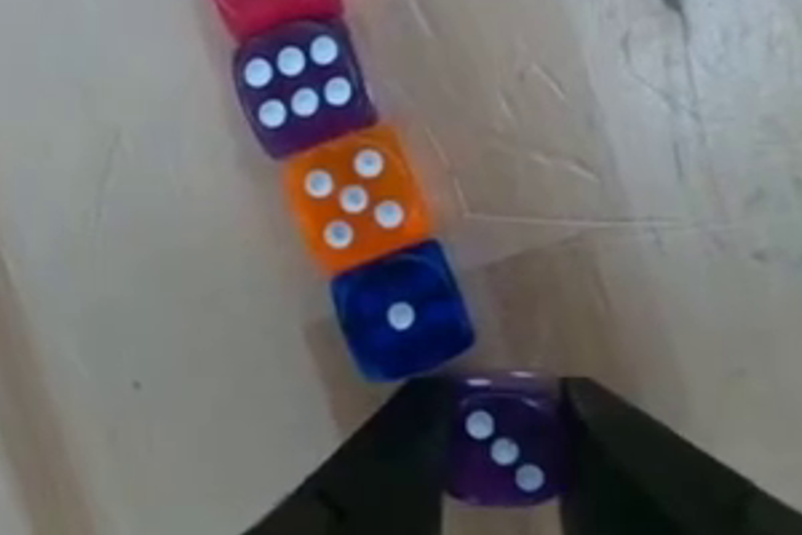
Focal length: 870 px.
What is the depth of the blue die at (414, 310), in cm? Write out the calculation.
True size ~ 1.4 cm
Opposite edges: (345, 338), (457, 293)
Size in the image = sqrt((457 - 345)**2 + (338 - 293)**2) = 121 px
Distance = focal length * true size / size in the image = 870 * 1.4 / 121 = 10.1 cm
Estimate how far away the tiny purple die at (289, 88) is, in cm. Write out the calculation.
True size ~ 1.4 cm
Opposite edges: (241, 107), (356, 64)
Size in the image = sqrt((356 - 241)**2 + (107 - 64)**2) = 123 px
Distance = focal length * true size / size in the image = 870 * 1.4 / 123 = 9.9 cm
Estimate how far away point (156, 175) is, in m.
0.109
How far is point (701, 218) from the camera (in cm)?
10.8
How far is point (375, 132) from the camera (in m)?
0.098
